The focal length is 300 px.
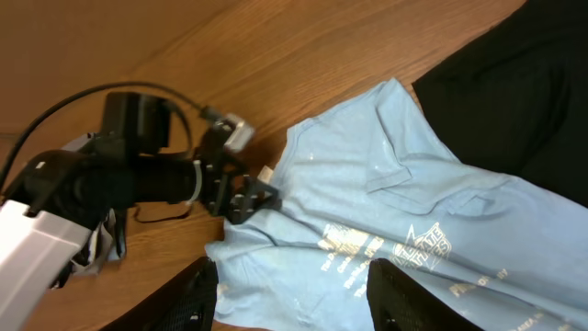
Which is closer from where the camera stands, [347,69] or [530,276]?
[530,276]

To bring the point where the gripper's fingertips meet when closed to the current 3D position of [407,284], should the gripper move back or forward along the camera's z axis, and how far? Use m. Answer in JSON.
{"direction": "back", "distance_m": 0.022}

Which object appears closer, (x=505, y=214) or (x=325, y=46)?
(x=505, y=214)

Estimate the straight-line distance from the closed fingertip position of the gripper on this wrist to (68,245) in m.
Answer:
0.26

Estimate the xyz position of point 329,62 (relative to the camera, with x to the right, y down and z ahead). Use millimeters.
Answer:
(61, -162, 474)

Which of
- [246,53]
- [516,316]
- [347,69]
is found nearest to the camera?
[516,316]

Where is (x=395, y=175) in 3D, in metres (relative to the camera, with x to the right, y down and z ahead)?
(0.145, 0.015, 0.413)

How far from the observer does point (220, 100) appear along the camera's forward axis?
55.9 centimetres

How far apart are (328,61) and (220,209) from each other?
0.28 meters

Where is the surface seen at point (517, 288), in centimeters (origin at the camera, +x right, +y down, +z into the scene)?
(26.3, 14.4, 34.3)

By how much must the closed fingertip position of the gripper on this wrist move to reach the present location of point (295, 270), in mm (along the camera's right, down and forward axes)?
(7, 129, 365)

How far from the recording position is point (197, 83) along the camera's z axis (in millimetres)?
588

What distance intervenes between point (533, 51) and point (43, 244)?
0.55m

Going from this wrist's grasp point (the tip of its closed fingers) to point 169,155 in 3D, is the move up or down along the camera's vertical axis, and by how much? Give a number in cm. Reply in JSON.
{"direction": "up", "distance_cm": 4.5}

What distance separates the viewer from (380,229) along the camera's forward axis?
41.4 centimetres

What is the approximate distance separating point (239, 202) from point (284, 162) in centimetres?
12.5

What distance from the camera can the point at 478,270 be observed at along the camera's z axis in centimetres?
36.2

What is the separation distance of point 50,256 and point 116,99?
16.2 centimetres

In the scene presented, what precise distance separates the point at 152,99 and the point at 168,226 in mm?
328

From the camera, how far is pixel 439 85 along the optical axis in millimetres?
400

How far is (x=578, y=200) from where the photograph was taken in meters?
0.33

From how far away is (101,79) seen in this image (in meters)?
0.72

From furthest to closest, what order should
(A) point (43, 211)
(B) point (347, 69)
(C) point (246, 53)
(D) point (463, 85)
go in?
(C) point (246, 53) → (B) point (347, 69) → (D) point (463, 85) → (A) point (43, 211)

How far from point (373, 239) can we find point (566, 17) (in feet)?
1.16

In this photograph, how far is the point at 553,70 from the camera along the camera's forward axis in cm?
34.6

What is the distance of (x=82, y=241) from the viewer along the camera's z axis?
10.78 inches

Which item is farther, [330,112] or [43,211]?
[330,112]
